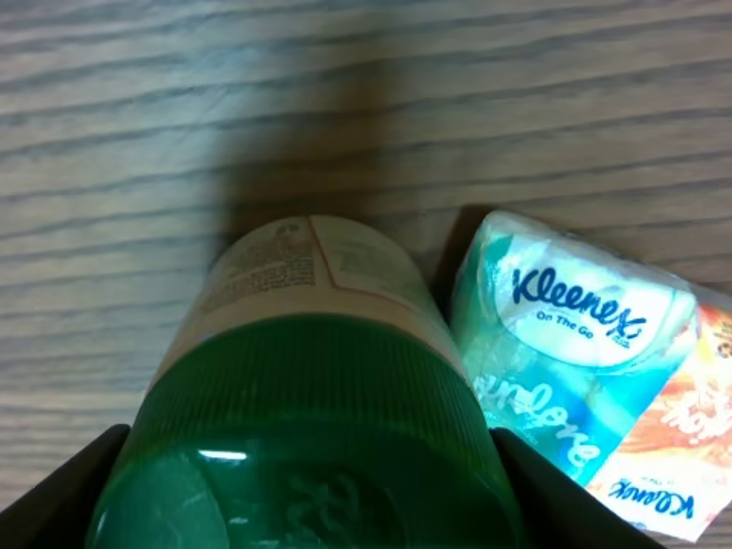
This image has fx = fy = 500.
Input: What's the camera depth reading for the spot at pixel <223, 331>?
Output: 0.077 meters
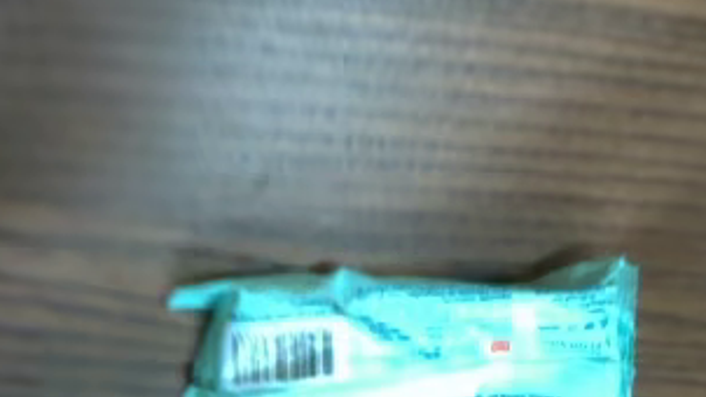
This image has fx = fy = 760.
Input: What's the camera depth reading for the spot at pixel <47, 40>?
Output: 0.190 meters
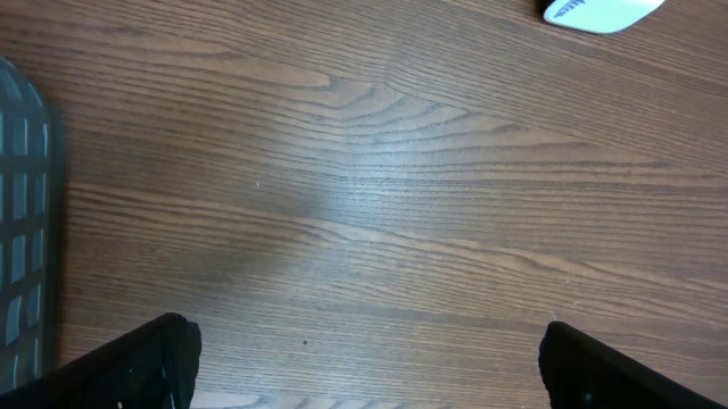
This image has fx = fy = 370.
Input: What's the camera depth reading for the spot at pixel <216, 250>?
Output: 0.305 meters
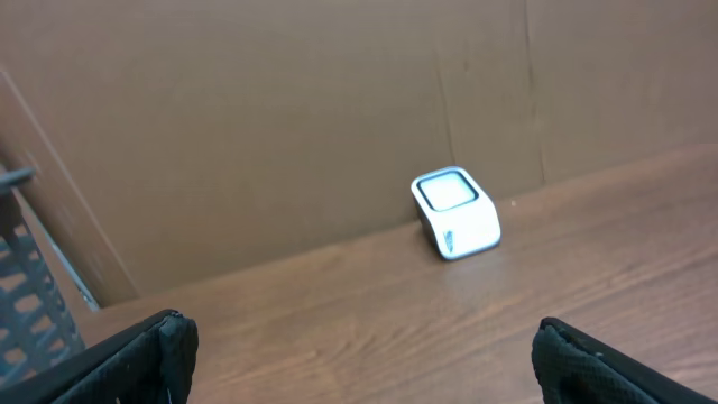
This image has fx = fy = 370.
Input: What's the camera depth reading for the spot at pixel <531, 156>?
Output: 0.616 meters
